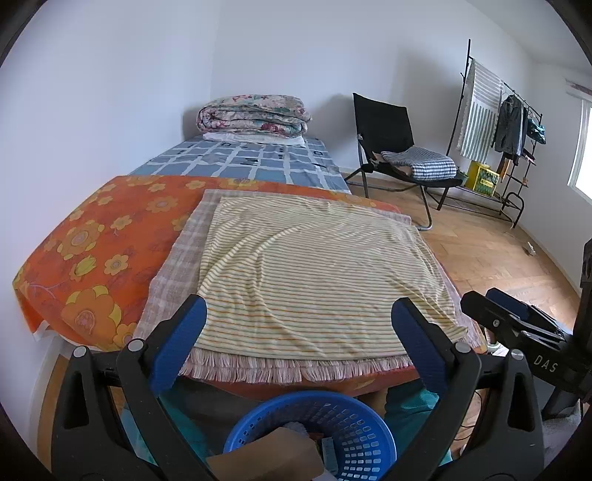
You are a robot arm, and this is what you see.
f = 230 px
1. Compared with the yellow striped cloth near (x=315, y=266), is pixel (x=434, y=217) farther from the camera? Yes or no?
yes
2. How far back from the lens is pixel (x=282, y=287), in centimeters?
40 cm
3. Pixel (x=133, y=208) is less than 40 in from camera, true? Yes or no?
yes
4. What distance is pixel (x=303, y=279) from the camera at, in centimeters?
42 cm
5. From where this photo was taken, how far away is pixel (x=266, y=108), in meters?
1.28 m
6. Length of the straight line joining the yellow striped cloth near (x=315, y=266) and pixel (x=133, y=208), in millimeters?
556 mm
